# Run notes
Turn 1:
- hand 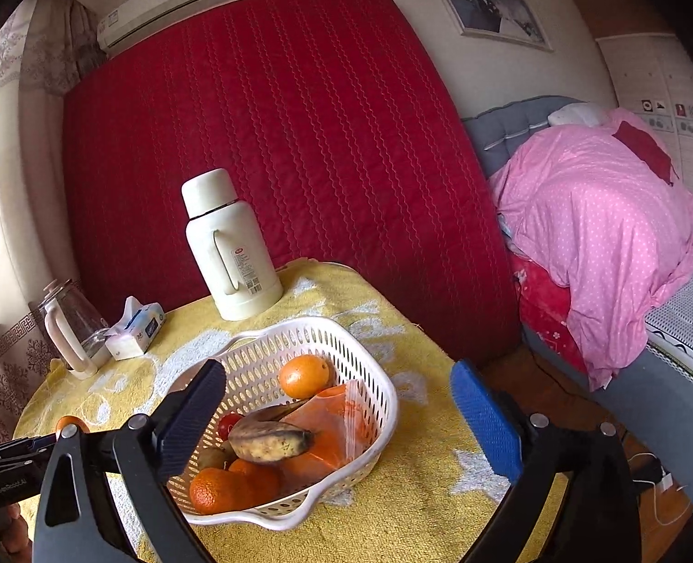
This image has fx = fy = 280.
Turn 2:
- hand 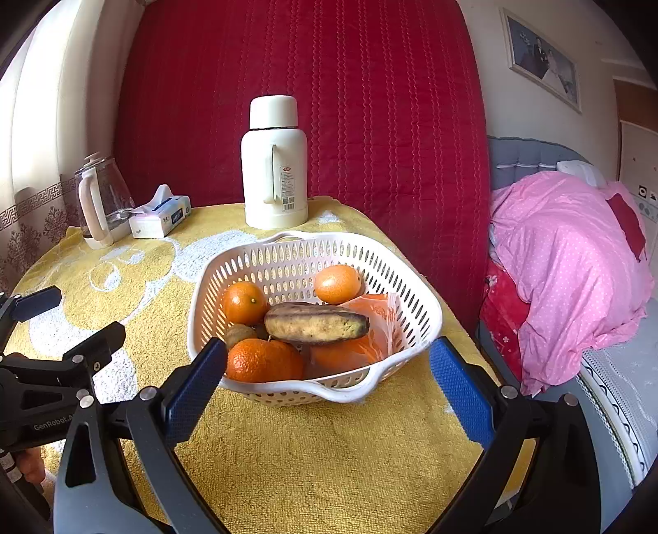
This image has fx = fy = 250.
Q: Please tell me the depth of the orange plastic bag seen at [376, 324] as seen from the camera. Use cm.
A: 17.5 cm.
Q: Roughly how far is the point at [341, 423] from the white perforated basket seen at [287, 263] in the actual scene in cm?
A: 16.1 cm.
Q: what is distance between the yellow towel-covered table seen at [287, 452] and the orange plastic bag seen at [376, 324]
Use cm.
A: 11.0 cm.
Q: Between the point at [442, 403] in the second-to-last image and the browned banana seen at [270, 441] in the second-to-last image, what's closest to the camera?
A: The browned banana seen at [270, 441] in the second-to-last image.
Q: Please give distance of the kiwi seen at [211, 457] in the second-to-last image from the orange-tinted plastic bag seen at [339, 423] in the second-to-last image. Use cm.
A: 10.1 cm.
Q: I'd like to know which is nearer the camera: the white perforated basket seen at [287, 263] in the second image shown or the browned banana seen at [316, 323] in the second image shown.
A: The browned banana.
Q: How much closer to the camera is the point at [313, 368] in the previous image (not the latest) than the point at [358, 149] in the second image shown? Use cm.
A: 67.0 cm.
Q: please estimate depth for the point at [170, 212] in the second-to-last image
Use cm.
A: 87.2 cm.
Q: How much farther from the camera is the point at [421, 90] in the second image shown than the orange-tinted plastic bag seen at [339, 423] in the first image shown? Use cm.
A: 66.9 cm.
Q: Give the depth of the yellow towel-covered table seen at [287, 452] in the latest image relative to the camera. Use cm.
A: 13.4 cm.
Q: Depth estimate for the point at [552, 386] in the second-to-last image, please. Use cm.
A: 82.8 cm.
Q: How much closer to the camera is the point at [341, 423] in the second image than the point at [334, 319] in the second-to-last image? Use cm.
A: 21.0 cm.
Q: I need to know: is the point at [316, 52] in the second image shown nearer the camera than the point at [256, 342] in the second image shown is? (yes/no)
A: No.
